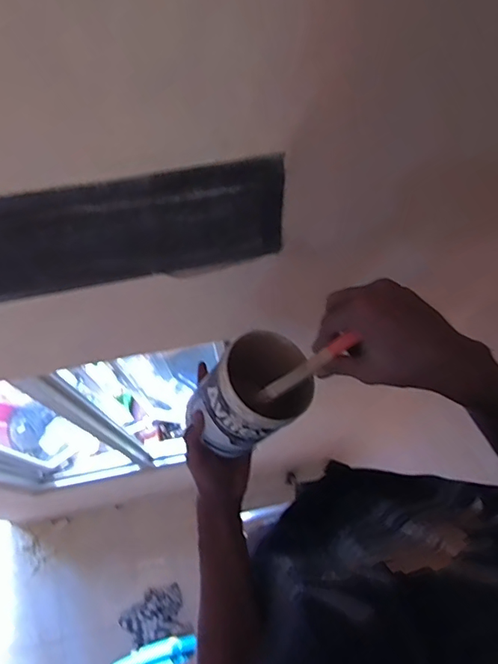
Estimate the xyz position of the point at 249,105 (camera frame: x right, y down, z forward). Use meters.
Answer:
(0.000, -0.199, 0.431)

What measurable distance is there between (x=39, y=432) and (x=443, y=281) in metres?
1.992

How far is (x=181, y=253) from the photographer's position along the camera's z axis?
62.8 centimetres

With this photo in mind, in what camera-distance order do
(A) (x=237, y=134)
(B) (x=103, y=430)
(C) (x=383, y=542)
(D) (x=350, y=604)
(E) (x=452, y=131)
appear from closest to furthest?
(D) (x=350, y=604) < (C) (x=383, y=542) < (A) (x=237, y=134) < (E) (x=452, y=131) < (B) (x=103, y=430)

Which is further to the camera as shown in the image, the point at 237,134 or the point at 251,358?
the point at 251,358

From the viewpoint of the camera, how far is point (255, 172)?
513 millimetres

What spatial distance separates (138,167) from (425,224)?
35.2 cm

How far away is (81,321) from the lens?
908mm

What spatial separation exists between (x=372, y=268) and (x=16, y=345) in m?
0.668

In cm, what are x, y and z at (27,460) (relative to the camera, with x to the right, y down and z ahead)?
(-86.8, 50.2, 192.3)

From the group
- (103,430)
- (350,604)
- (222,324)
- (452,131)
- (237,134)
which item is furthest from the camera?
(103,430)

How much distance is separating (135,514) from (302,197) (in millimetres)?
2480

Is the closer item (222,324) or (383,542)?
(383,542)

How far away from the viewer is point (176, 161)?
0.472m

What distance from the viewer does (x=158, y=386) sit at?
236.0 centimetres

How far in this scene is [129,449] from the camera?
1.819 metres

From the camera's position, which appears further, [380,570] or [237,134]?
[237,134]

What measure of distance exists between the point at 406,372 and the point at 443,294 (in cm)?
28.3

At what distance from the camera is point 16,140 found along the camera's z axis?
447mm

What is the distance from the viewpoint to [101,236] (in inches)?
22.04

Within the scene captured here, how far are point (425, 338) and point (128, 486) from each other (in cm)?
256.6

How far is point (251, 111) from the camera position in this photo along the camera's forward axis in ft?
1.440

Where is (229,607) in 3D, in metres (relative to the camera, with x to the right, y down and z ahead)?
(-0.020, 0.295, 0.527)
